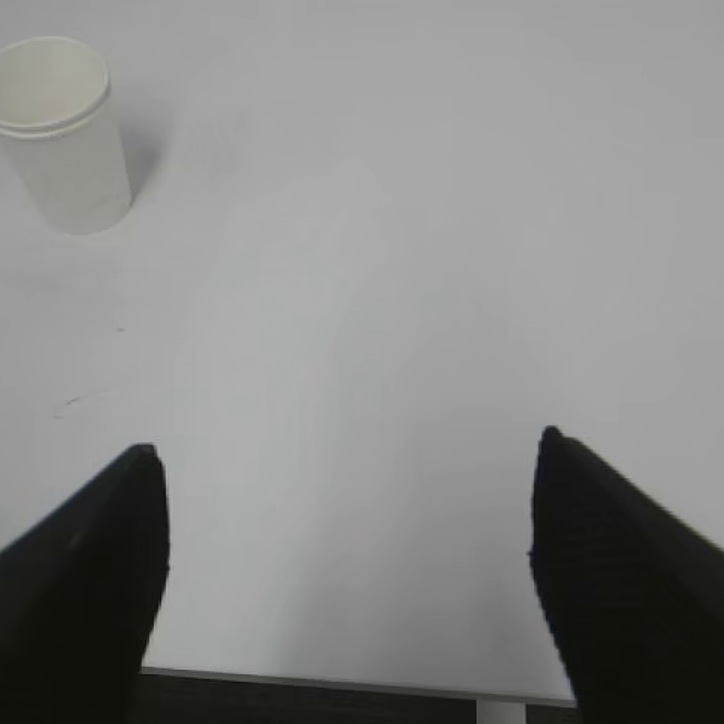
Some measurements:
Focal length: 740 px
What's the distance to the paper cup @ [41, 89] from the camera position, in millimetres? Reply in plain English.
The camera is separated from the paper cup @ [41, 89] by 417 millimetres.

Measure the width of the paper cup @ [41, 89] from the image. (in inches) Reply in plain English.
Edge to edge, the paper cup @ [41, 89] spans 2.3 inches.

